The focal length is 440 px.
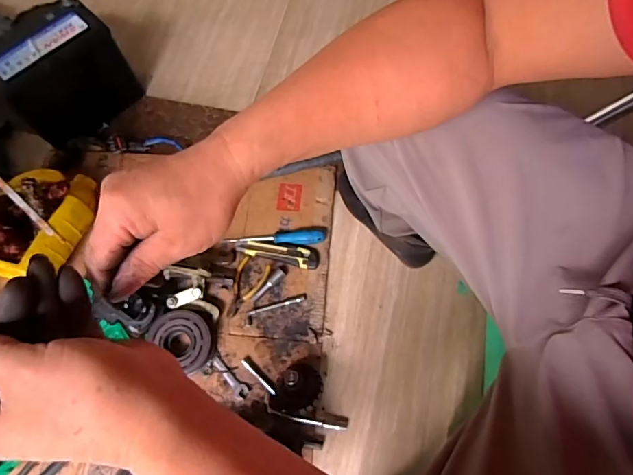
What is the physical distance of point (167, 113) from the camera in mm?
1004

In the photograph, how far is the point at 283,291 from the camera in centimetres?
81.5

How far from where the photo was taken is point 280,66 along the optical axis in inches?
41.84

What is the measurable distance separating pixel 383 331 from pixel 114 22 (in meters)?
1.006

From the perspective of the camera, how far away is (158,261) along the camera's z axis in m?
0.291

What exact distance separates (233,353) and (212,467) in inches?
22.87

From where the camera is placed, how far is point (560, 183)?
41.6cm

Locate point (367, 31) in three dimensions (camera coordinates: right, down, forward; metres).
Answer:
(0.038, -0.150, 0.319)

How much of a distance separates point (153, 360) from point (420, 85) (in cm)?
25.7

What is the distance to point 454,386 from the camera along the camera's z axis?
2.431 feet

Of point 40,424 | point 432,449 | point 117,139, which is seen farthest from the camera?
point 117,139

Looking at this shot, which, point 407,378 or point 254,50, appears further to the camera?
point 254,50

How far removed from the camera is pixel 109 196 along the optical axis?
27.0 cm

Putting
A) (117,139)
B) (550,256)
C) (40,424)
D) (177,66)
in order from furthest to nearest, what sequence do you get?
1. (177,66)
2. (117,139)
3. (550,256)
4. (40,424)

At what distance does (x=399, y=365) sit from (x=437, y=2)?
0.601 meters

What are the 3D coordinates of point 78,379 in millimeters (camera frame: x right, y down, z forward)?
(-112, 67, 207)

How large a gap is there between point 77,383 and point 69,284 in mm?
84

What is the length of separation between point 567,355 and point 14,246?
2.766 feet

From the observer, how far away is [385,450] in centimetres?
71.1

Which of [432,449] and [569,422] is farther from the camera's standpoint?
[432,449]

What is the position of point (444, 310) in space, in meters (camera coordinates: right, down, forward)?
(0.238, 0.135, 0.807)

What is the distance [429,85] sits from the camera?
322mm

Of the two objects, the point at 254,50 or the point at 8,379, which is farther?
the point at 254,50
